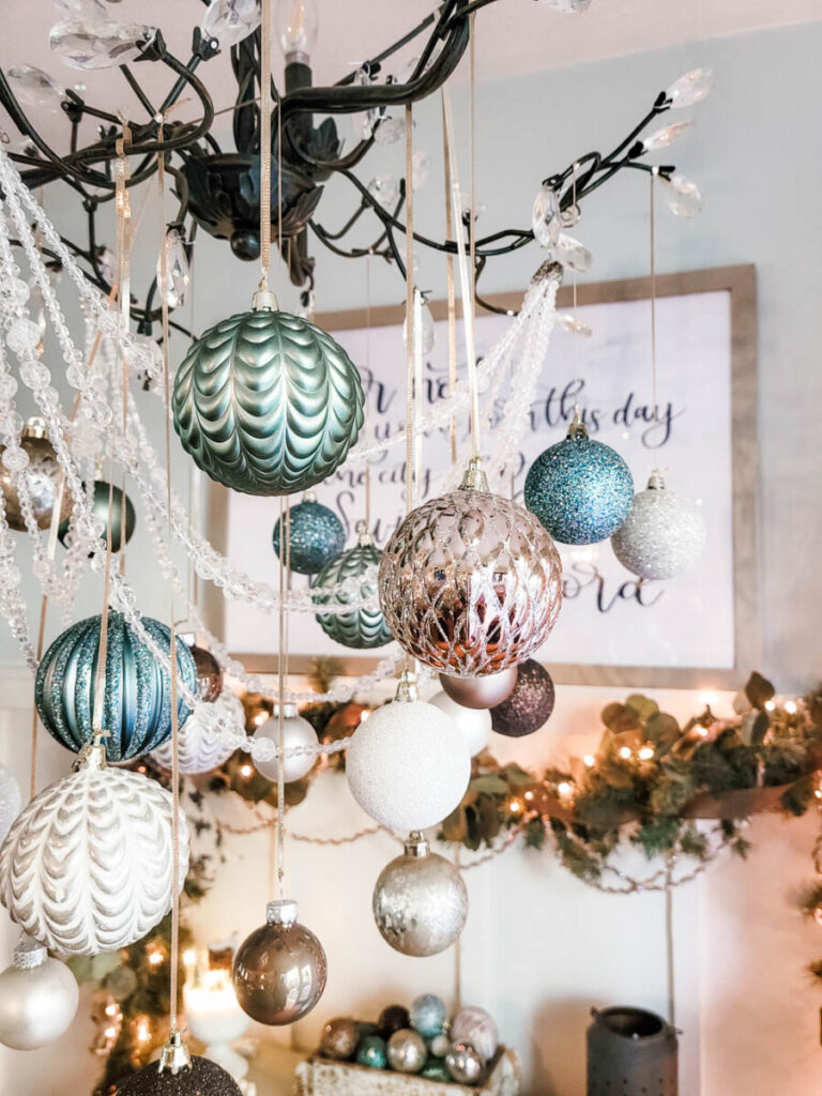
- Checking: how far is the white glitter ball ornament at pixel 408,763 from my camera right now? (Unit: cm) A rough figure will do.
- around 65 centimetres
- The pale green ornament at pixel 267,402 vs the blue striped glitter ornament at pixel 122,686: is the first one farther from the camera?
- no
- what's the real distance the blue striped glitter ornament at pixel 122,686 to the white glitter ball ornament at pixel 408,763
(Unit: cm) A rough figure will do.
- around 17 centimetres
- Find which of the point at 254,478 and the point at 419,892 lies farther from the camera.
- the point at 419,892
